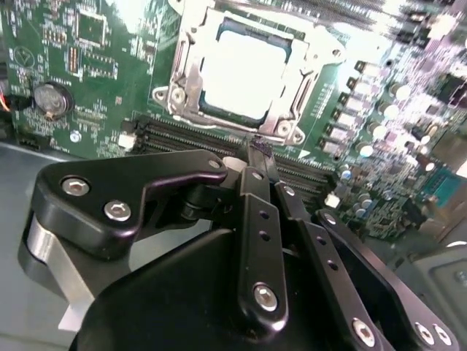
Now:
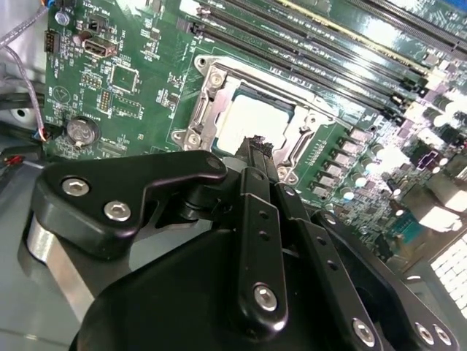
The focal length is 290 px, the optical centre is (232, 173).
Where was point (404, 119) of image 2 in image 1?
[428, 40]
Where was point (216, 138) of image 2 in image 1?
[203, 91]
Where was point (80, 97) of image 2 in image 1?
[45, 58]
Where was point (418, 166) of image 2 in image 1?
[449, 103]
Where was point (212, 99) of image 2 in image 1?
[193, 42]
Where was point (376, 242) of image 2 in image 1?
[404, 208]
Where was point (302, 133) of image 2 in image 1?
[304, 76]
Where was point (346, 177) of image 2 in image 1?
[362, 129]
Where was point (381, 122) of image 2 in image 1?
[399, 53]
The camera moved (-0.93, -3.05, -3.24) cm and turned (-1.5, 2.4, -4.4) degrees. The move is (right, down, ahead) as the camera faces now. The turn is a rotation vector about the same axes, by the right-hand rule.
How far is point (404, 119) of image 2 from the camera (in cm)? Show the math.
In image 1: (428, 40)
Lens distortion: small
Corrected for the turn = (428, 40) rotated by (1.5, -2.4, 4.4) degrees = (423, 49)
Disparity in y = 49 - 119 = -70 px
Pixels from centre = 49 - 173 = -124 px
Depth = (focal length · move down - pixels from centre · move ahead) / disparity = (290 · (-3.05) - (-124) · (-3.24)) / (-70) = (-884.5 - 401.76) / (-70) = -1286.26 / (-70) = 18.4 cm
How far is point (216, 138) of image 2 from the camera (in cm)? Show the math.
In image 1: (203, 91)
Lens distortion: small
Corrected for the turn = (203, 91) rotated by (1.5, -2.4, 4.4) degrees = (197, 80)
Disparity in y = 80 - 138 = -58 px
Pixels from centre = 80 - 173 = -93 px
Depth = (focal length · move down - pixels from centre · move ahead) / disparity = (290 · (-3.05) - (-93) · (-3.24)) / (-58) = (-884.5 - 301.32) / (-58) = -1185.82 / (-58) = 20.4 cm
